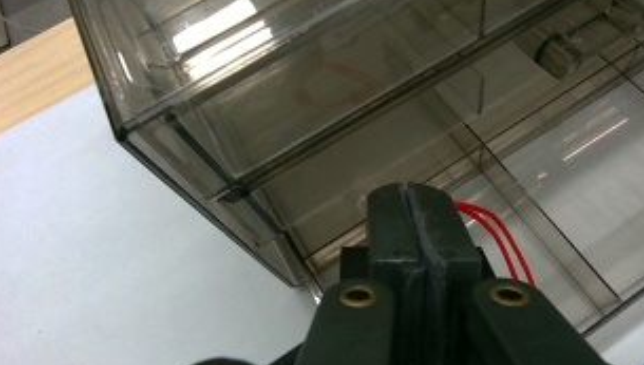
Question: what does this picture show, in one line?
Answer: A wrist camera view of a black gripper in front of a tinted see-through plastic drawer organizer on a white surface.

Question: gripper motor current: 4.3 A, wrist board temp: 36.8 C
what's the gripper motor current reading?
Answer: 4.3 A

Question: The point at (596, 180) and the surface at (497, 64): which one is nearer to the camera?
Answer: The surface at (497, 64).

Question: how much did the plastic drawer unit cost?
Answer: Can't tell the price from the photo.

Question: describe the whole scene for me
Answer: A dark gripper with its jaws together points at a smoky transparent plastic drawer unit, with a divided compartment section to the right. A thin red loop shows beside the jaws. The unit sits on a white surface, with some light wood visible at the upper left.

Question: Does the surface at (499, 239) fall at a range of less than 10 centimetres from the camera? (yes/no)
Answer: No.

Question: Can you see whether the surface at (292, 30) or the surface at (271, 357) is farther from the camera?
Answer: The surface at (271, 357).

